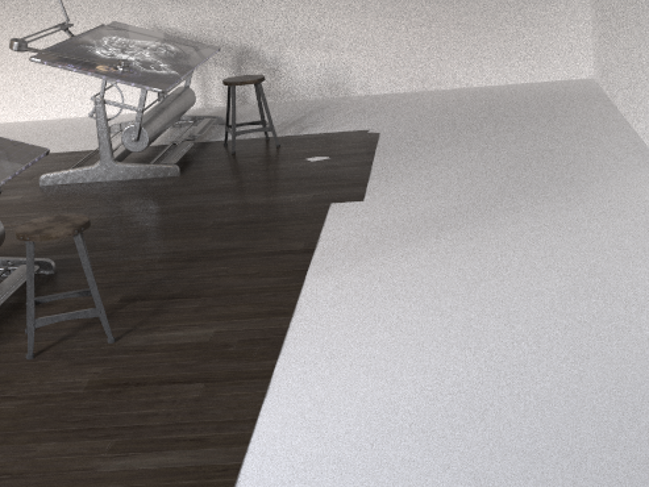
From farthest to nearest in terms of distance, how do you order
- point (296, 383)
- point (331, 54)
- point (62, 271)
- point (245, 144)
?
point (331, 54) > point (245, 144) > point (62, 271) > point (296, 383)

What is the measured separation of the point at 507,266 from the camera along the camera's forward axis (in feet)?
18.2

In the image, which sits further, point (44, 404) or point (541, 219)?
point (541, 219)

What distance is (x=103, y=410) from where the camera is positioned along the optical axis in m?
4.47

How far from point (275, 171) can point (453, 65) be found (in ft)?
9.83

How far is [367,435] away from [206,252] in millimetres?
2430

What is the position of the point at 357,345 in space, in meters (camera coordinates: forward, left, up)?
(4.81, -0.14, -0.41)

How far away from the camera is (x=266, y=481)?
12.5 feet

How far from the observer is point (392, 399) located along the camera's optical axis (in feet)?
14.1

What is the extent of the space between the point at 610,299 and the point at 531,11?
5562 mm

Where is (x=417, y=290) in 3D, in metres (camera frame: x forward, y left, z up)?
(5.37, -0.43, -0.21)

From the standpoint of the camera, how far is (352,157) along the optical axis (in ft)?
26.5

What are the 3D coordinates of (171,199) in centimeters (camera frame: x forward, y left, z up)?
(744, 96, 28)

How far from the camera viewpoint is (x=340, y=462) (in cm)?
388

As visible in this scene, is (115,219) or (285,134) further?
(285,134)

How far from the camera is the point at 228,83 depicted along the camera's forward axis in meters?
8.51

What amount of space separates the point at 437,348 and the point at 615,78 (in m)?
4.76

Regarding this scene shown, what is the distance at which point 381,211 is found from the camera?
6.70 m

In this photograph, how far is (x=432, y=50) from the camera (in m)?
10.2

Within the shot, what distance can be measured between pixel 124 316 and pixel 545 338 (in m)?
1.95

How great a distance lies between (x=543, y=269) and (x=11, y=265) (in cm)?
275

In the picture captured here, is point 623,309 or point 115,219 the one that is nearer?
point 623,309

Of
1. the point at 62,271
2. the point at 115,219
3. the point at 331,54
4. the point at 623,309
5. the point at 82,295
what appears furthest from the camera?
the point at 331,54
